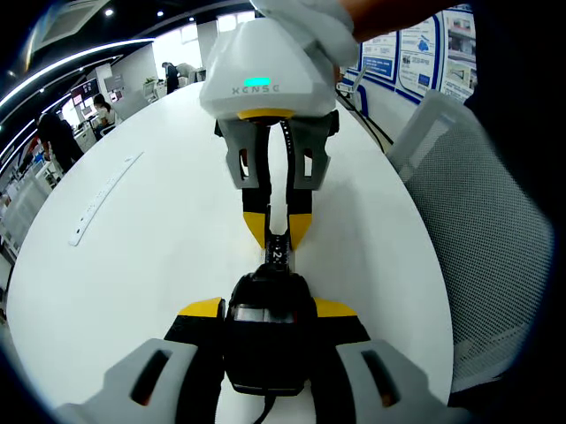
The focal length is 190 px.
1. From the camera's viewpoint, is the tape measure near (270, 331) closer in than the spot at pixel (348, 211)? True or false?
true
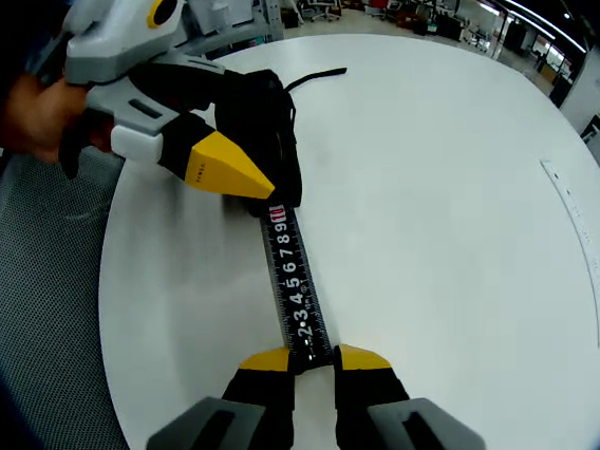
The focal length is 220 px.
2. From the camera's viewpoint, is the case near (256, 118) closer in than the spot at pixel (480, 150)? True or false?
true
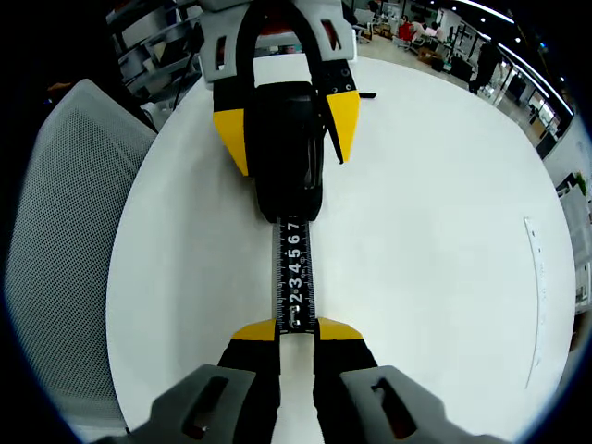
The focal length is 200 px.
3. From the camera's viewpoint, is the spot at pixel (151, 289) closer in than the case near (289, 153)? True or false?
false
